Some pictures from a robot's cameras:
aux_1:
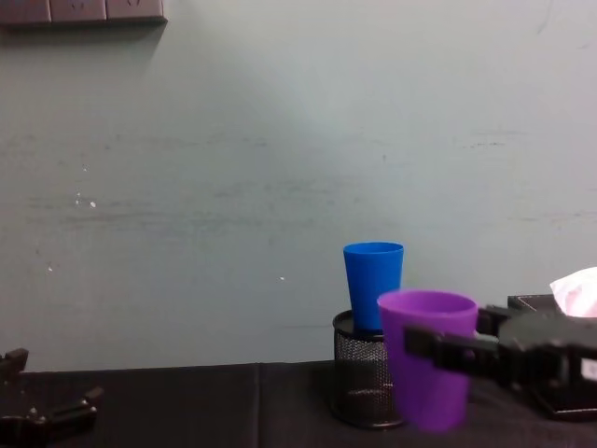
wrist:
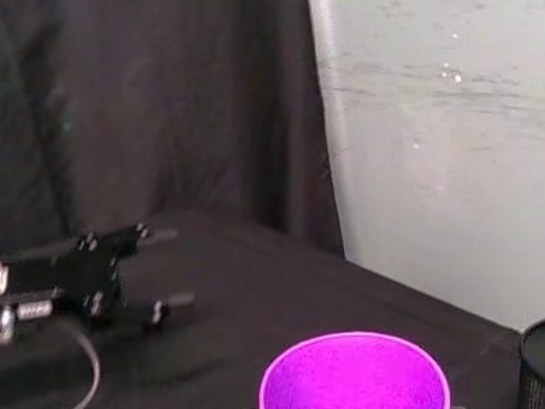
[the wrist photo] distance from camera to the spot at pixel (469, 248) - 86 cm
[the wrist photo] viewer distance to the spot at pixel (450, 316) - 53 cm
